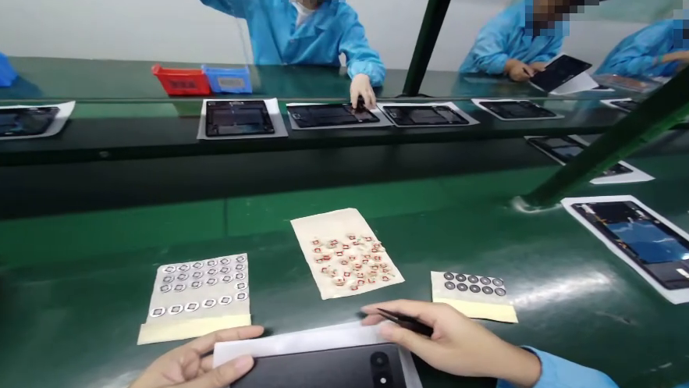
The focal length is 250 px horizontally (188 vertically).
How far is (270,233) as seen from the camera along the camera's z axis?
0.40m

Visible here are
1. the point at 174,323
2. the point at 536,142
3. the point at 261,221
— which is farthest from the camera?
the point at 536,142

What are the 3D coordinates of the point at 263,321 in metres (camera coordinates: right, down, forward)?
(-0.101, 0.207, 0.281)

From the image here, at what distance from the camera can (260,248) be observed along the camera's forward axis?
0.38m

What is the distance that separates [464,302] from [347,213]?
25.9cm

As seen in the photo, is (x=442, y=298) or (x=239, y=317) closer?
(x=239, y=317)

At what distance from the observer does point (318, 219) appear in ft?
1.41

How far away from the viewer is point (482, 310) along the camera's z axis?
29.7cm

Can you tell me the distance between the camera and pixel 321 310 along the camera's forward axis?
0.970ft

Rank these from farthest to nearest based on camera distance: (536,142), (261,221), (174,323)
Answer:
(536,142) > (261,221) > (174,323)

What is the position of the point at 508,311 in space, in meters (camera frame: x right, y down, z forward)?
(0.224, 0.211, 0.296)

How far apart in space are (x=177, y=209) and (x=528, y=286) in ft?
1.95

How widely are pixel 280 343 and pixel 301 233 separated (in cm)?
21.1

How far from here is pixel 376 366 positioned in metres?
0.19

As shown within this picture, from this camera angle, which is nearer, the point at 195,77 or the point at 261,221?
the point at 261,221

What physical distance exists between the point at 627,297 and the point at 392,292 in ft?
1.20

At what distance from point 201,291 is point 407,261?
11.48 inches

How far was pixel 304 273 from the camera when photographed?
339mm

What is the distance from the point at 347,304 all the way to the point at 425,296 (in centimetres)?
11.0

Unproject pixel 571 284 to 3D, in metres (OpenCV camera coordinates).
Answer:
(0.352, 0.182, 0.339)

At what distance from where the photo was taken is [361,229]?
1.355 ft

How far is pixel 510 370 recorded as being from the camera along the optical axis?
0.18 m
